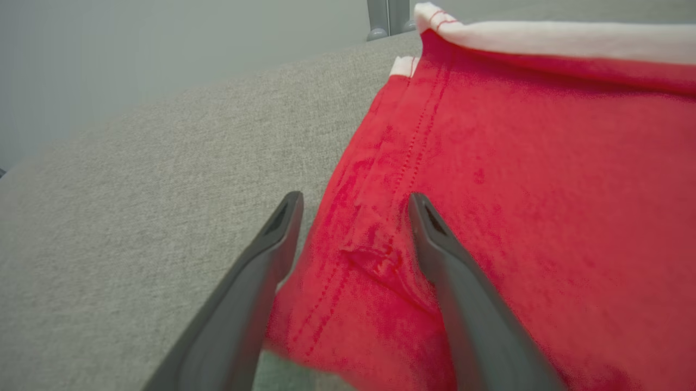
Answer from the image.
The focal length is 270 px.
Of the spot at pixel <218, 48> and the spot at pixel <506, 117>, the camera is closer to the spot at pixel <506, 117>.
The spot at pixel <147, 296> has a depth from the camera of 10.7 centimeters.
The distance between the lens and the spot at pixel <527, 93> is 12.8 centimeters.
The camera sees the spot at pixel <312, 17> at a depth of 45.7 centimeters.
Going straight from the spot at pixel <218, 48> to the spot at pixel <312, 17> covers 18.2 centimeters.
